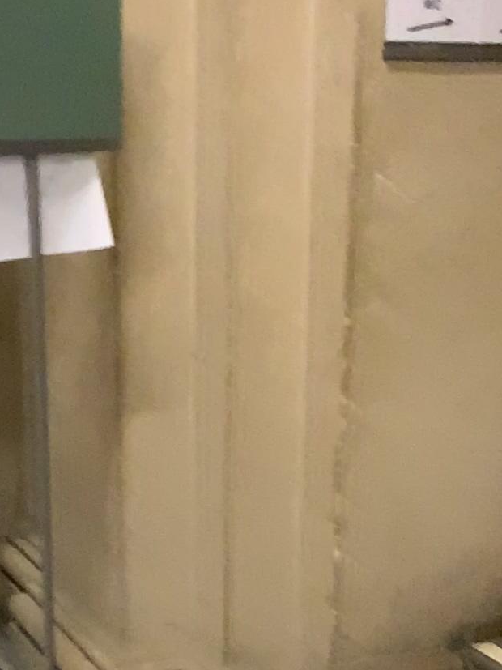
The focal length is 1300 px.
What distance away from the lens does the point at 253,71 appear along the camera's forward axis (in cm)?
268

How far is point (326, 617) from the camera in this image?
286 cm

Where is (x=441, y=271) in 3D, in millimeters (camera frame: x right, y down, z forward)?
(395, -128, 2740)

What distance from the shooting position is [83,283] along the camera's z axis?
2761 mm

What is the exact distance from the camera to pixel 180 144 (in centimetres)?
270

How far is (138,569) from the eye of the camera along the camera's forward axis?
9.45 feet

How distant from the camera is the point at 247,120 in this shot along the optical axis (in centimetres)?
270

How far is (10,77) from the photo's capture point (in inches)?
90.9

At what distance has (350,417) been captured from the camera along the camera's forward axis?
8.91 feet

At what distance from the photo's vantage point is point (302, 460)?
2.83 metres

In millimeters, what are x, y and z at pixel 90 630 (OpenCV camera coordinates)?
(-371, 677, 2928)
